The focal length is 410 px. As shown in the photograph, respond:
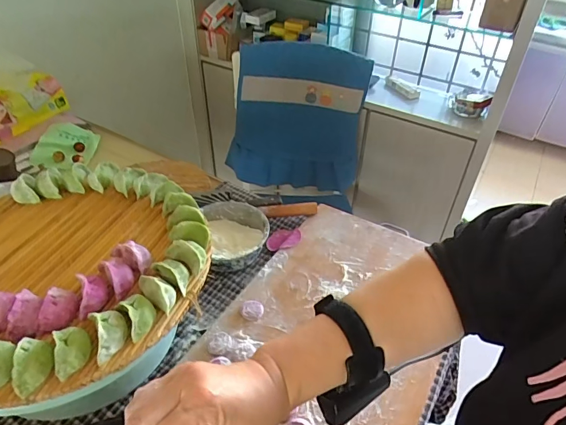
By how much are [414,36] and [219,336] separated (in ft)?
3.42

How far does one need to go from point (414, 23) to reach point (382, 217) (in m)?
0.64

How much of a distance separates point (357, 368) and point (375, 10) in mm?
1110

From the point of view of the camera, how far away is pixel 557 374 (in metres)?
0.24

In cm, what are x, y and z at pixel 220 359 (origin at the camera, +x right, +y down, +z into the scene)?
(-9.6, 22.7, 63.9)

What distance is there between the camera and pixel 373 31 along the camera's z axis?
1.30 metres

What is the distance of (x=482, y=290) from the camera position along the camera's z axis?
1.091 ft

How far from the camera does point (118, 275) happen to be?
533 millimetres

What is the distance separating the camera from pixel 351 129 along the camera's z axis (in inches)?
52.44

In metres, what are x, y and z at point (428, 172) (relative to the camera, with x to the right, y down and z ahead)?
(0.467, -0.129, 1.290)

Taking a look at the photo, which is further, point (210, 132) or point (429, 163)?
point (210, 132)

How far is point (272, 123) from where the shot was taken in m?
1.32

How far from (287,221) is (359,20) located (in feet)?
2.47

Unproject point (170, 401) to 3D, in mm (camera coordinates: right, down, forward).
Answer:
(-78, 131, 289)

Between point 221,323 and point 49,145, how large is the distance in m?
0.71

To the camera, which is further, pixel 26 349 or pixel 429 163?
pixel 429 163

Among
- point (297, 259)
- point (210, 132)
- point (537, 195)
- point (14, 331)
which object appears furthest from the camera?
point (537, 195)

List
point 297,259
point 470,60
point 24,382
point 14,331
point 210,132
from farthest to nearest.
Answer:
point 210,132 → point 470,60 → point 297,259 → point 14,331 → point 24,382

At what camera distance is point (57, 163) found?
105.4 centimetres

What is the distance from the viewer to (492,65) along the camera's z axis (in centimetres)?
118.6

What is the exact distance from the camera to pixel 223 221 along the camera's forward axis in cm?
86.3

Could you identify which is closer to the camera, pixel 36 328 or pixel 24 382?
pixel 24 382

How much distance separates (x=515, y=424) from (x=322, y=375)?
14.5cm
